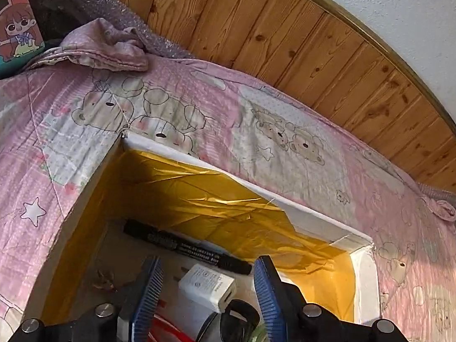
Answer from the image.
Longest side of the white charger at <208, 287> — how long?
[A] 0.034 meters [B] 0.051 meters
[B] 0.051 meters
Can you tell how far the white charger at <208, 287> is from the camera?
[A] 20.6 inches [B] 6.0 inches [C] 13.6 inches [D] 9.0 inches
[D] 9.0 inches
